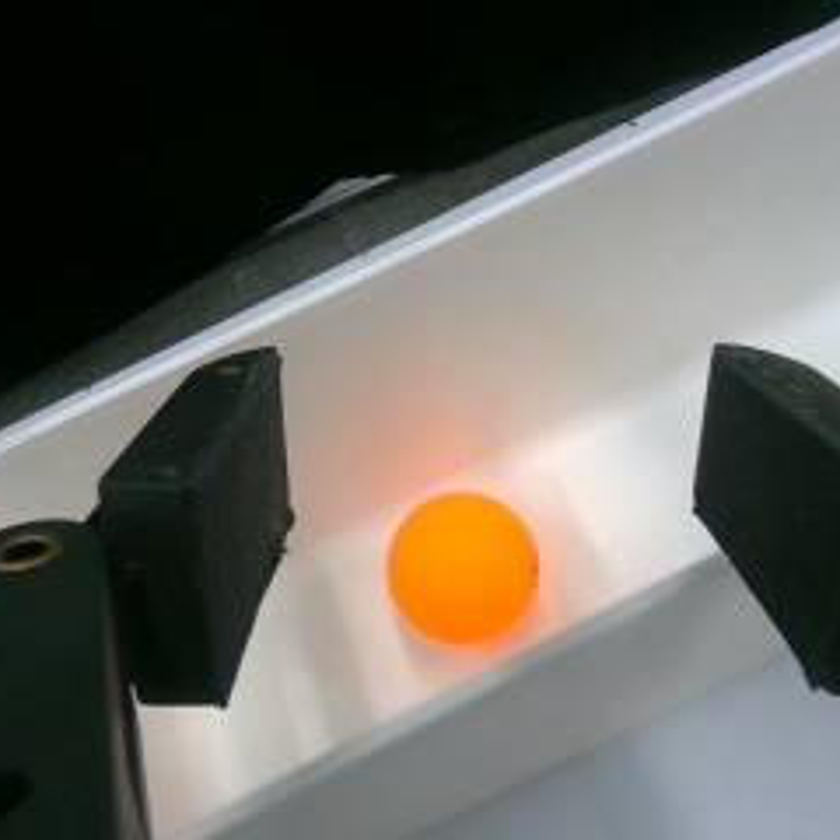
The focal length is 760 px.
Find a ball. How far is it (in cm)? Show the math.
Pixel: (460, 565)
Edge pixels: (386, 568), (537, 568)
Size in pixels = 537 - 386 = 151 px
Actual size ≈ 4.2 cm
Distance from the camera = focal length * actual size / size in pixels = 760 * 4.2 / 151 = 21.1 cm
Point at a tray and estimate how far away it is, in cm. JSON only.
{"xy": [680, 264], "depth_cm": 20.5}
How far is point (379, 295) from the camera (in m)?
0.18
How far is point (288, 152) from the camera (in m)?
1.02
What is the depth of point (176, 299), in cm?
122.3
